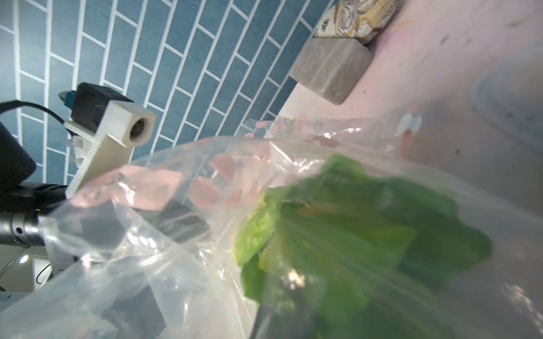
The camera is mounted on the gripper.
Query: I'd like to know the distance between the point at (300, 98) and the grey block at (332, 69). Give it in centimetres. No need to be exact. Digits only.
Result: 13
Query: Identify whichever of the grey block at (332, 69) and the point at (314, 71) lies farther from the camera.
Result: point at (314, 71)
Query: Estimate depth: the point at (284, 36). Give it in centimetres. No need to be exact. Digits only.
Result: 41
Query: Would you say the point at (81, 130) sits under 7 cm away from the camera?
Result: nope
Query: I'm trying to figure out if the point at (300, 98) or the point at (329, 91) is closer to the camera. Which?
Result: point at (329, 91)
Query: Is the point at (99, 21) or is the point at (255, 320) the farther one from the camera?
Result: point at (99, 21)
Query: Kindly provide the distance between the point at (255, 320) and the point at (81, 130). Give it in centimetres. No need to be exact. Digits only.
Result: 18
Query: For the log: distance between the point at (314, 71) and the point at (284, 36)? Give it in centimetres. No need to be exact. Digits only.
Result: 19
